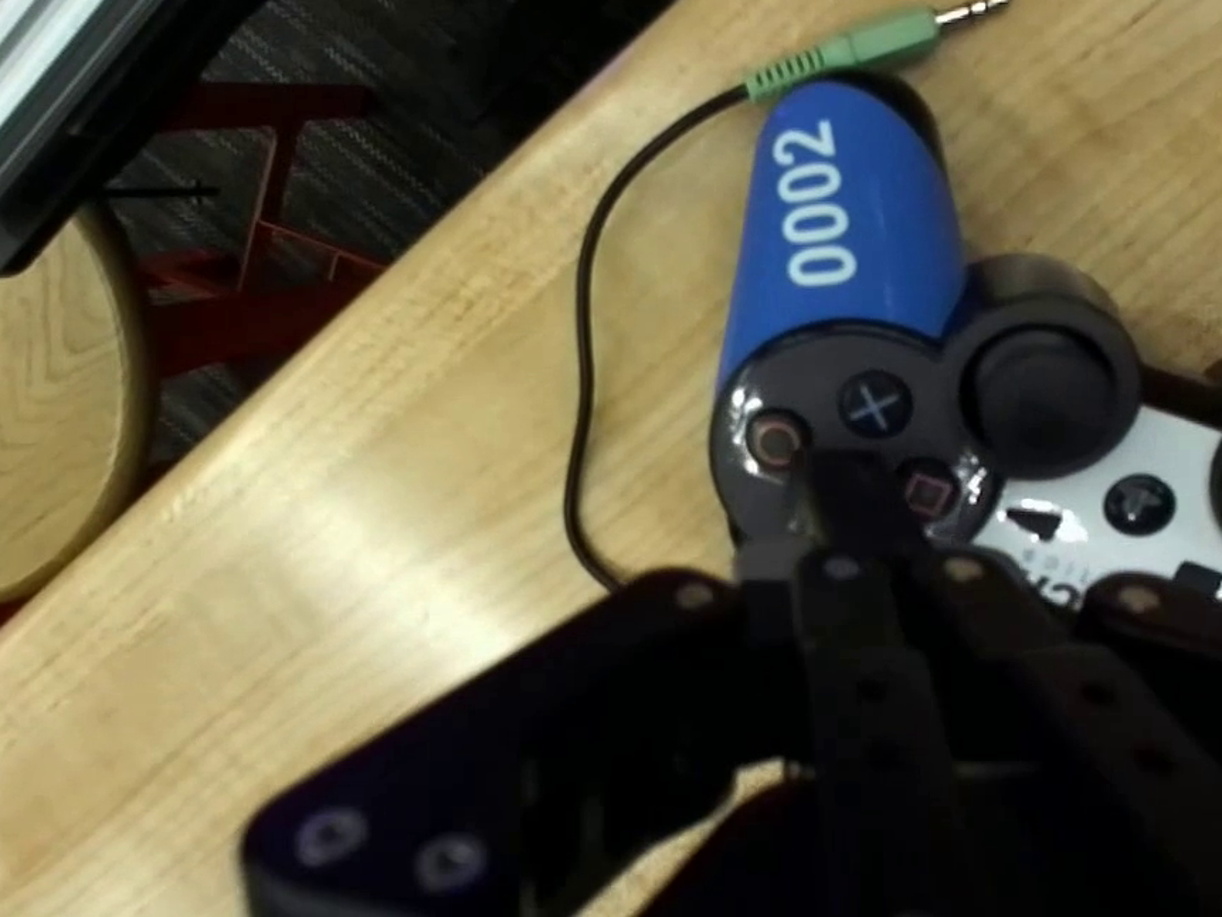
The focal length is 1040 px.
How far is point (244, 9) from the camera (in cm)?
36.2
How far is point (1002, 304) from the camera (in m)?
0.153
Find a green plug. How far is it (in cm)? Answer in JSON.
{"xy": [841, 54], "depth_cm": 19.2}
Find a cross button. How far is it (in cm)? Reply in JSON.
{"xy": [876, 403], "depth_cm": 15.8}
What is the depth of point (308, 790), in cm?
8.8
